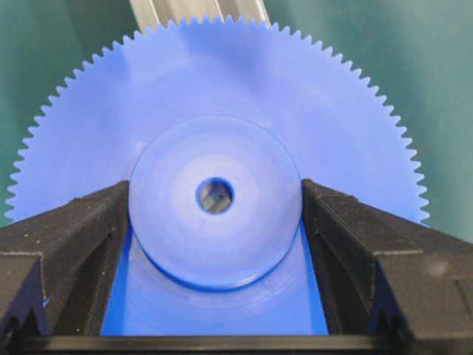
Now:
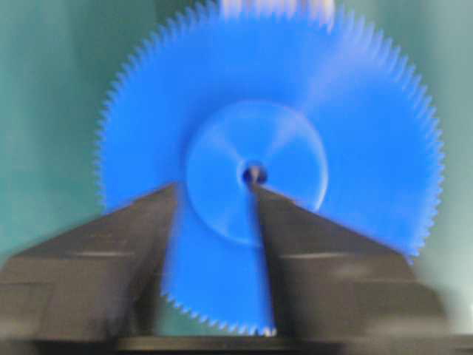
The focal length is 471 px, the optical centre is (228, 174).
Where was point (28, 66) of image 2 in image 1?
out of view
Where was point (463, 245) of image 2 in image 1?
out of view
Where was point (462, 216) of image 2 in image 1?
out of view
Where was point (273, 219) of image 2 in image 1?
on the gripper
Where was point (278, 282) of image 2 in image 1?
on the gripper
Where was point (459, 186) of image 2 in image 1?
out of view
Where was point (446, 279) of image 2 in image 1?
out of view
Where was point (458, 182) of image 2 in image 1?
out of view
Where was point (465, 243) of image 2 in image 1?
out of view
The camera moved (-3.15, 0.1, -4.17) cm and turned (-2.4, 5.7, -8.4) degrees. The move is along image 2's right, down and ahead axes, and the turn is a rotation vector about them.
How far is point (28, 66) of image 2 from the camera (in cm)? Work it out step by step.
In image 1: out of view, so can't triangulate
Depth by eye: about 28.8 cm
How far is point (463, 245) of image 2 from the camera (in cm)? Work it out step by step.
In image 1: out of view, so can't triangulate
Depth by eye: about 28.0 cm
